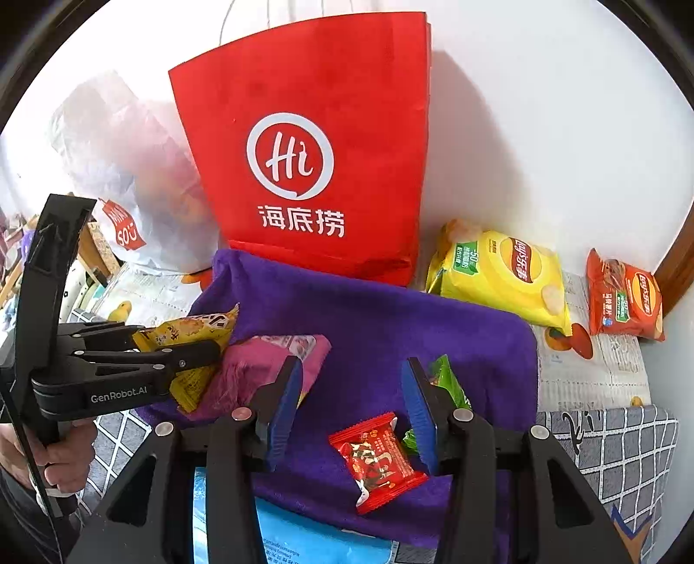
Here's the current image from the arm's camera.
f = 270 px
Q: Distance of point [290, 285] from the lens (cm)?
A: 27.9 centimeters
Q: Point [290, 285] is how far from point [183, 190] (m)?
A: 0.186 meters
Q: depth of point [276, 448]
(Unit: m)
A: 0.070 meters
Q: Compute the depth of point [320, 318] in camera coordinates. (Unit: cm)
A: 26.8 centimeters
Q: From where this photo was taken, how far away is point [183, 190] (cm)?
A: 26.2 centimeters
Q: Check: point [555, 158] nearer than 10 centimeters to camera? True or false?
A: false
